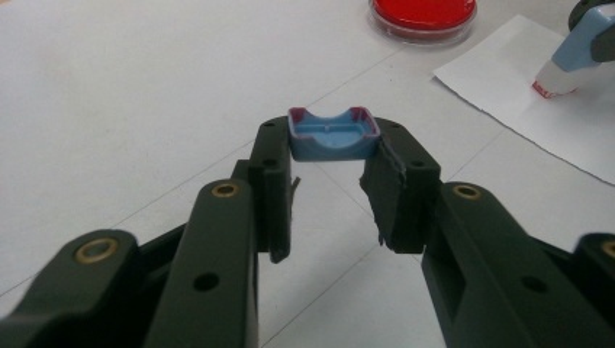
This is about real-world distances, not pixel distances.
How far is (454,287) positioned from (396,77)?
166 mm

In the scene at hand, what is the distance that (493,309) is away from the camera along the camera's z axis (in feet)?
0.175

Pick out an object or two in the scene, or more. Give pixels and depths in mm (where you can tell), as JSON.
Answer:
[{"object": "white paper sheet", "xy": [538, 109], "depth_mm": 187}, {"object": "small blue cap", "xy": [331, 142]}]

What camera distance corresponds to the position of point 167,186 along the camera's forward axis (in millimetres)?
167

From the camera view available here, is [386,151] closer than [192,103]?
Yes

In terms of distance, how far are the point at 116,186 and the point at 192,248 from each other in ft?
0.442

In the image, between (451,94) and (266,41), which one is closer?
(451,94)

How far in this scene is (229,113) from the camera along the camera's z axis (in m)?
0.196

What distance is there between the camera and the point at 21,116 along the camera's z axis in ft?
0.655

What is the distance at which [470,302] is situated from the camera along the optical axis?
0.200 ft

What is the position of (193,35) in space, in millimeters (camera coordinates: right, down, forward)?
(-89, -109, 246)

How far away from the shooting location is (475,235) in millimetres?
64

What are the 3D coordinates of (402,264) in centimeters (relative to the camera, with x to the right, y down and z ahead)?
(4.3, 4.1, 13.9)

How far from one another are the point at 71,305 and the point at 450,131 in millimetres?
185

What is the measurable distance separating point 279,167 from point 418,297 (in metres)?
0.091

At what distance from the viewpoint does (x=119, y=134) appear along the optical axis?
18.9 centimetres

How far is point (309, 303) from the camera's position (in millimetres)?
131

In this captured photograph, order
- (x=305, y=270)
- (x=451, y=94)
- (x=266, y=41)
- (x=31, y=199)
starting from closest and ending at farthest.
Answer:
(x=305, y=270), (x=31, y=199), (x=451, y=94), (x=266, y=41)
